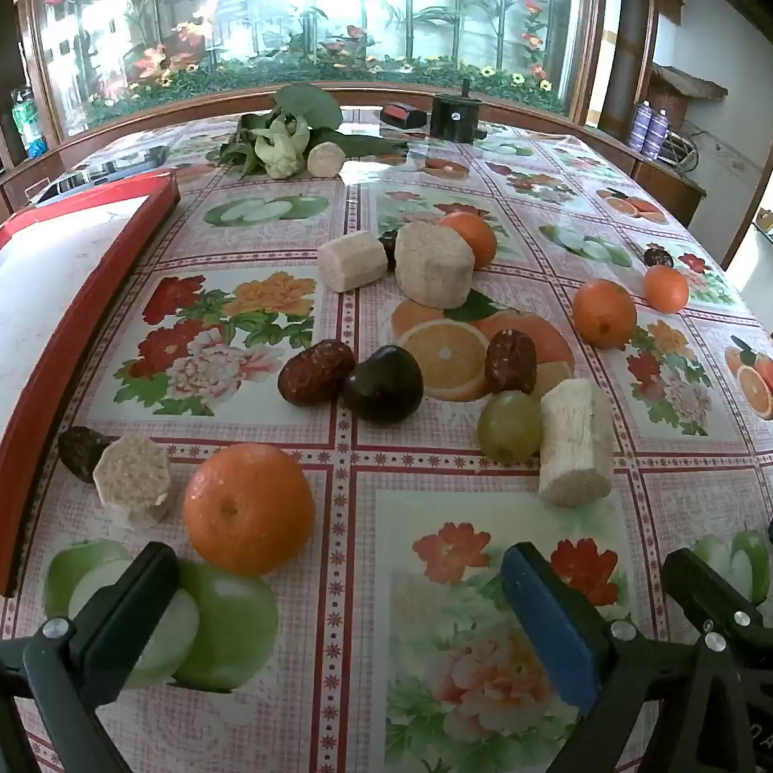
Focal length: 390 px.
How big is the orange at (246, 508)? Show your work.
Real span ~ 3.4 cm
Edge pixels: (222, 449), (272, 569)
Span in the image = sqrt((272 - 222)**2 + (569 - 449)**2) = 130 px
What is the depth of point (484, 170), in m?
0.297
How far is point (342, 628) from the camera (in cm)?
10.1
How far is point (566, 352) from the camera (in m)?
0.161
